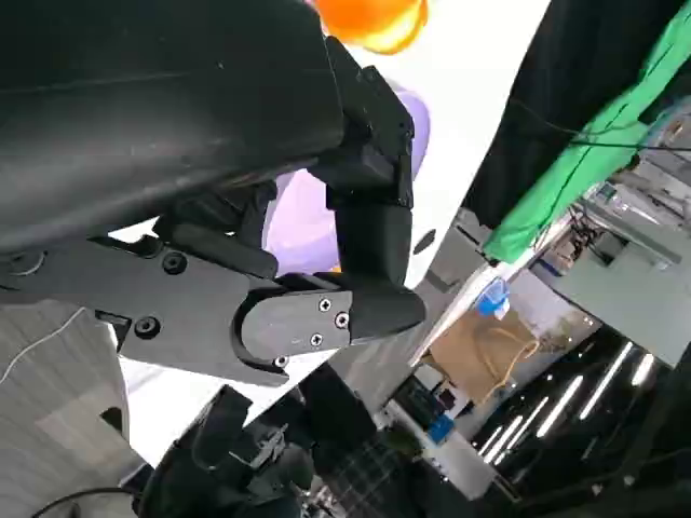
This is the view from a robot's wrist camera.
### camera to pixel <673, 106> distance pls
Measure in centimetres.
82.5 cm

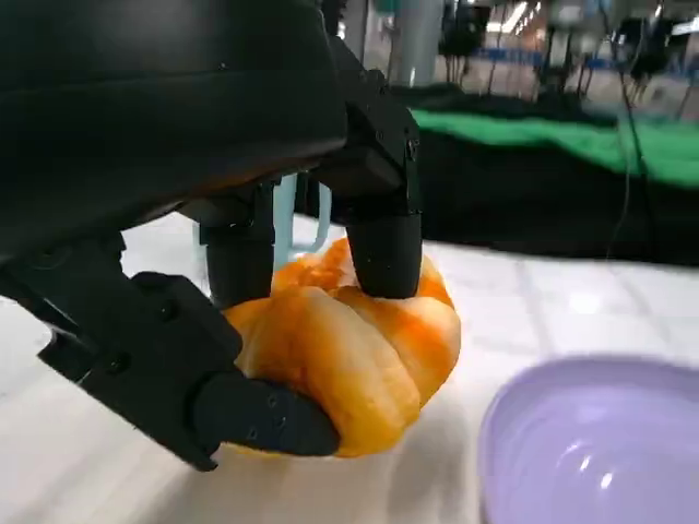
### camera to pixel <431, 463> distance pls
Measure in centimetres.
18.5 cm

